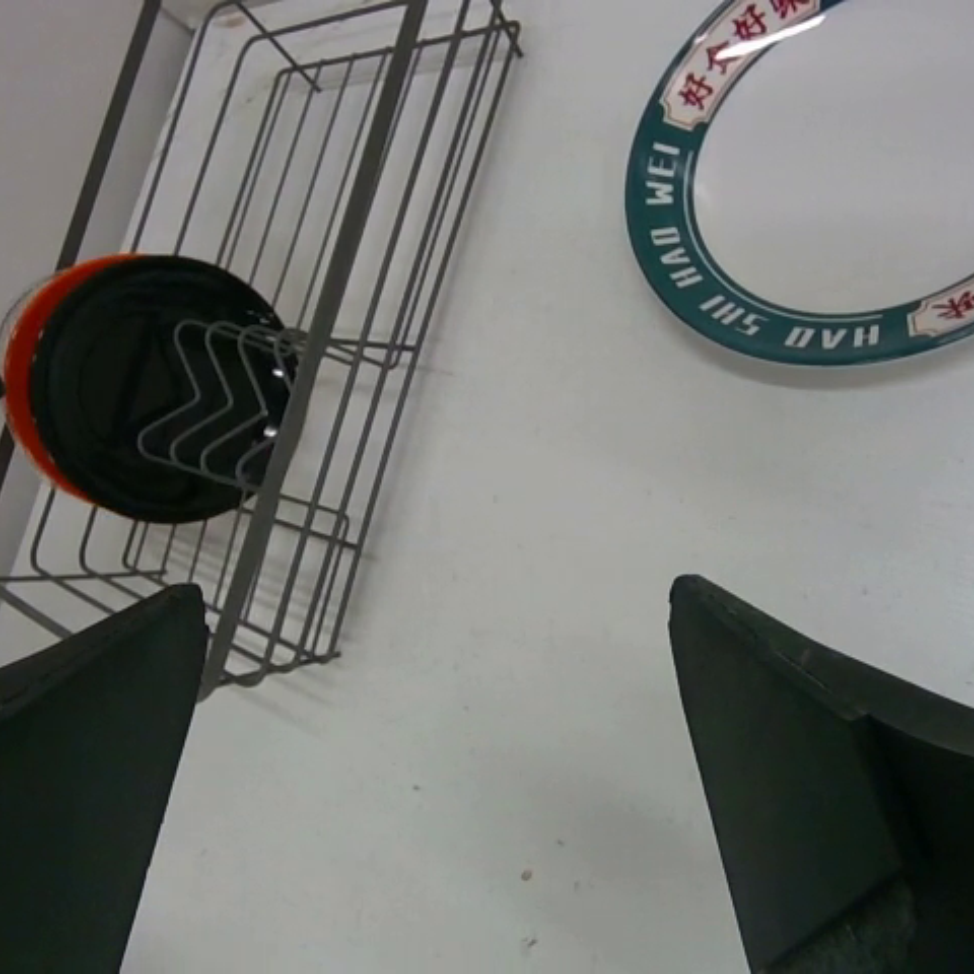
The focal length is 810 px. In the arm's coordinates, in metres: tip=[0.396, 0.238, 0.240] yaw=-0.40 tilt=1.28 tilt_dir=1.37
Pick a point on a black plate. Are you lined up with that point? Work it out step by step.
Black plate: at (106, 364)
Going straight down, the gripper lands at: (758, 690)
Offset right in the image ~ -0.285 m
Offset up in the image ~ 0.181 m
Image right, in the arm's axes = (cos(yaw), sin(yaw)) = (cos(-0.40), sin(-0.40)) = (0.921, -0.389)
Image up, in the arm's axes = (-sin(yaw), cos(yaw)) = (0.389, 0.921)
Move = offset right * image right + offset up * image up = -0.285 * (0.921, -0.389) + 0.181 * (0.389, 0.921) = (-0.192, 0.278) m
New position = tip + move = (0.396, 0.238) + (-0.192, 0.278) = (0.204, 0.516) m
Length of the move = sqrt((-0.192)**2 + 0.278**2) = 0.338 m
Lined up (within 0.02 m)? 0.338 >= 0.02, so no
